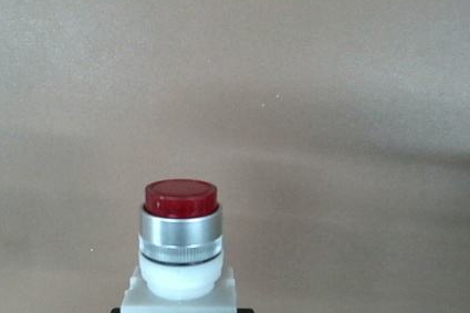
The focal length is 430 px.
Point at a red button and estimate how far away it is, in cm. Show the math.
Position in the image: (171, 198)
Edges: (146, 199), (217, 199)
Apparent size = 217 - 146 = 71 px
Actual size ~ 2.2 cm
Distance = focal length * actual size / apparent size = 430 * 2.2 / 71 = 13.3 cm
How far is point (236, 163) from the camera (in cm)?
25.8
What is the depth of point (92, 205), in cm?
26.2
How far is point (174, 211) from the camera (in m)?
0.131
